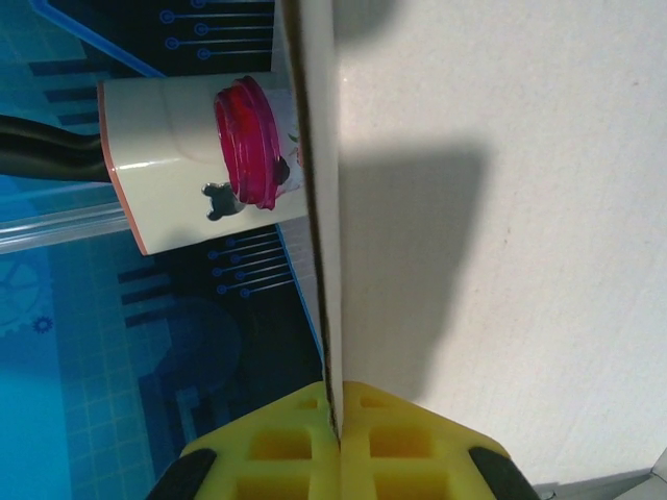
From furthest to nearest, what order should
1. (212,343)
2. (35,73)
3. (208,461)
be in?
(212,343) → (35,73) → (208,461)

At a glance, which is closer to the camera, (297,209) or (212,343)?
(297,209)

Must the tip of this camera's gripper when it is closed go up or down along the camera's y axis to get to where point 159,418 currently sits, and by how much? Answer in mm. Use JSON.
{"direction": "down", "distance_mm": 227}

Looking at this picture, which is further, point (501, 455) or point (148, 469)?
point (148, 469)

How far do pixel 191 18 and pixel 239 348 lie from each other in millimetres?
507

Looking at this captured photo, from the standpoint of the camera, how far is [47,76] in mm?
514

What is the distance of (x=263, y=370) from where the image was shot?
0.709m

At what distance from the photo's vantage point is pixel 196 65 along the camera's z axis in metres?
0.566

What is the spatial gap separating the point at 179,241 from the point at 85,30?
30.7 cm

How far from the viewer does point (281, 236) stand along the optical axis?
806 millimetres

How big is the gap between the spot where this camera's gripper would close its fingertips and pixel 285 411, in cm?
2.1

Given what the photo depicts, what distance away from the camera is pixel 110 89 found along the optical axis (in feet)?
1.138

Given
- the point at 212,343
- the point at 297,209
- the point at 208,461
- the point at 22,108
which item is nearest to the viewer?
the point at 208,461

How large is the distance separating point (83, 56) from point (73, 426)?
532 millimetres

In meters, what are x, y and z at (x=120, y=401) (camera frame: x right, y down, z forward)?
(-0.343, 0.235, 0.646)

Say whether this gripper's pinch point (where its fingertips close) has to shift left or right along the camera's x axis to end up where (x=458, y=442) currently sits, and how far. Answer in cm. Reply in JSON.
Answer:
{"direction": "right", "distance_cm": 1.8}

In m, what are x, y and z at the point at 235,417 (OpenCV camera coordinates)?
(-0.164, 0.268, 0.668)

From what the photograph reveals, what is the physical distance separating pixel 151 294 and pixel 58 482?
30.5cm

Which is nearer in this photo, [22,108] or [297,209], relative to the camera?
[297,209]

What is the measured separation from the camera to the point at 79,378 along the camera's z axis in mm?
649

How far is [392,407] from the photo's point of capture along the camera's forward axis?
0.077 metres

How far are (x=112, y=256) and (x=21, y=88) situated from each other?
31.6 cm

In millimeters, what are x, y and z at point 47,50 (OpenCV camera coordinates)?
(-346, -245, 486)

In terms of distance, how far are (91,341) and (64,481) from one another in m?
0.207

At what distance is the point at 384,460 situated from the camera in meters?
0.061

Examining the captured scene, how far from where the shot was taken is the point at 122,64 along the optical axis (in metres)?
0.531

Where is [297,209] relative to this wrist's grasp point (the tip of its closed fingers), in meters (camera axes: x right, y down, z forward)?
(-0.040, -0.081, 0.330)
